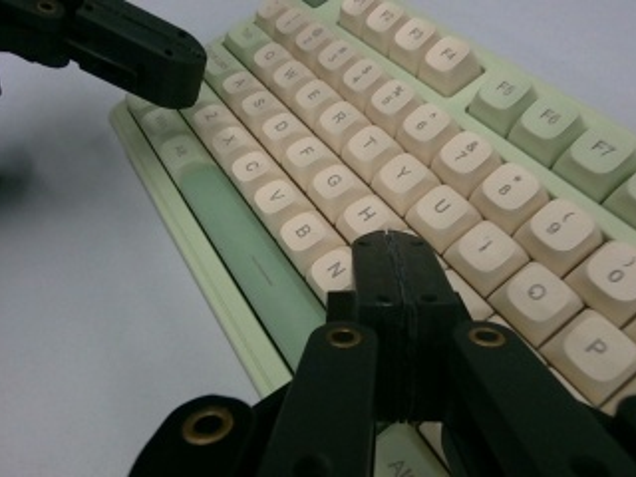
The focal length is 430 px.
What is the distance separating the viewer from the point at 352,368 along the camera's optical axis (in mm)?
61

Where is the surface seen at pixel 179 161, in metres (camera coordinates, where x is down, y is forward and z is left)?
(-0.031, 0.176, 0.055)

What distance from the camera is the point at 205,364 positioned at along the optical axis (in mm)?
158

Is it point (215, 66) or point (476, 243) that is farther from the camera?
point (215, 66)

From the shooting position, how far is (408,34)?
0.170 m

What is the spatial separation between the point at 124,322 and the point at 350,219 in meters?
0.103

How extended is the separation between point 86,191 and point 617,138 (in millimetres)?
228

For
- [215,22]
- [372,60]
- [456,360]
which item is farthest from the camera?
[215,22]

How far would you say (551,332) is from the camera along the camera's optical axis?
106 millimetres

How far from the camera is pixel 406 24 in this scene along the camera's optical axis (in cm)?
17.2

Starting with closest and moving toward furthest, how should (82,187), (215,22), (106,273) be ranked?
(106,273) < (82,187) < (215,22)

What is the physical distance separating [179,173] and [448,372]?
137 millimetres

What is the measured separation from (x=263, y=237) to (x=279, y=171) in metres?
0.028

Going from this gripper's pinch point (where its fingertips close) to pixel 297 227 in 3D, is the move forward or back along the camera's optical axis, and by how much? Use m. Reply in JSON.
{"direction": "forward", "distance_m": 0.032}

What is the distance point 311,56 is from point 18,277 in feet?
0.537

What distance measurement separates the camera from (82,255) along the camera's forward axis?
20.1cm

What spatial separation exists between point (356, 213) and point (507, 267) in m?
0.049

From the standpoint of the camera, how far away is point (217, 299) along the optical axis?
5.74 inches

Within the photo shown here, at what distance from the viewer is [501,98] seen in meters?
0.141

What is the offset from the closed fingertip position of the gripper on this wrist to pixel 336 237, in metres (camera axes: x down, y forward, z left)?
(-0.007, 0.029, 0.011)

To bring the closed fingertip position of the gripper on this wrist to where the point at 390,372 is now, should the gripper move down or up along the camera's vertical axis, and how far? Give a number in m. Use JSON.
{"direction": "down", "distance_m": 0.017}

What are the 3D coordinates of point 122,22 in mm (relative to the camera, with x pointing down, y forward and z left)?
(-71, 146, 64)

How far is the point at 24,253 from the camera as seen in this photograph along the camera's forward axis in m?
0.211

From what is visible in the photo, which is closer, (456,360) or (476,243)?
(456,360)

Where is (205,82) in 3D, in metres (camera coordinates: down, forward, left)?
(-0.074, 0.207, 0.052)

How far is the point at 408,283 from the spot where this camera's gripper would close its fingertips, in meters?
0.032

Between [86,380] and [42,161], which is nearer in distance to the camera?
[86,380]
